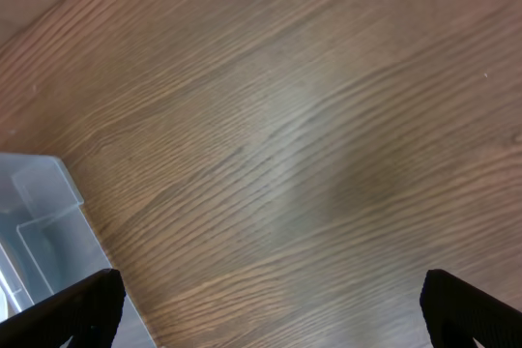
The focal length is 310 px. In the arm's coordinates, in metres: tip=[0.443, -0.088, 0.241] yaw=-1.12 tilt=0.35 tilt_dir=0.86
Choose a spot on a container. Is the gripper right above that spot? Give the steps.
Container: at (24, 221)
Spot straight below the gripper: (302, 181)
Gap right in the image ~ -0.309 m
Gap up in the image ~ -0.049 m
Image right, in the arm's axes = (cos(yaw), sin(yaw)) = (cos(-1.12), sin(-1.12)) = (0.436, -0.900)
Image up, in the arm's axes = (-sin(yaw), cos(yaw)) = (0.900, 0.436)
Move = gap right * image right + gap up * image up = -0.309 * (0.436, -0.900) + (-0.049) * (0.900, 0.436) = (-0.179, 0.257) m
Target = tip + move = (0.443, -0.088) + (-0.179, 0.257) = (0.264, 0.169) m
Length of the move = sqrt((-0.179)**2 + 0.257**2) = 0.313 m
Lined up (within 0.02 m)? 0.313 >= 0.02, so no
